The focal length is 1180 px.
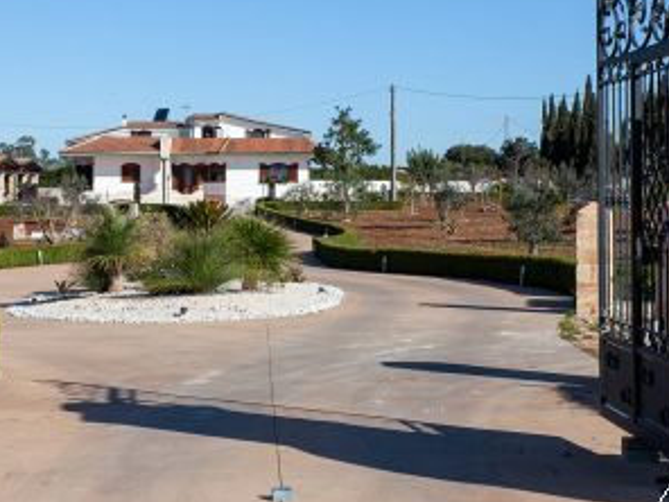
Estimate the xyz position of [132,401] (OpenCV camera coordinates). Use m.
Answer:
(-1.88, 1.40, 10.90)

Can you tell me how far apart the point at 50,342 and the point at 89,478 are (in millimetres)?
8604

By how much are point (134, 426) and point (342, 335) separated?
741cm

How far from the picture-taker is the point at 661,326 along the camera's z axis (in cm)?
800

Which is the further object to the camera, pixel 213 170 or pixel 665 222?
pixel 213 170

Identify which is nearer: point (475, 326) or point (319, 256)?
point (475, 326)

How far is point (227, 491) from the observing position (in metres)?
7.25

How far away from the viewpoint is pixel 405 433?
937 cm

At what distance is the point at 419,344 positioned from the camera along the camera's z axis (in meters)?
15.8

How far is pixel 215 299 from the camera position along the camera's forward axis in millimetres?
20420

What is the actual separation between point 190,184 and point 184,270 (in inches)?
2081

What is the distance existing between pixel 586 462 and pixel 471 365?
17.9 feet

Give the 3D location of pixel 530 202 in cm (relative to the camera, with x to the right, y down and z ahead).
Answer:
(505, -127, 3080)

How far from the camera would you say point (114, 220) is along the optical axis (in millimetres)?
22997

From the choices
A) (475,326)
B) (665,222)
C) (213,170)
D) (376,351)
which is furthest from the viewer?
(213,170)

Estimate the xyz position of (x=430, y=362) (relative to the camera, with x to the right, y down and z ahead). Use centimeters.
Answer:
(112, 130, 1387)

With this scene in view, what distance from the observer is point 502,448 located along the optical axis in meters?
8.73

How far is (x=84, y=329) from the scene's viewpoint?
694 inches

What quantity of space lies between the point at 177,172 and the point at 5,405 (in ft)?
207

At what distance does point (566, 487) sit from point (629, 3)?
3.35 meters

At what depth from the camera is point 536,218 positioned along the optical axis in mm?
30602

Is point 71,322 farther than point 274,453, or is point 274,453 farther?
point 71,322

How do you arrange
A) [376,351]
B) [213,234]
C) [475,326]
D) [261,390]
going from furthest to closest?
[213,234] → [475,326] → [376,351] → [261,390]
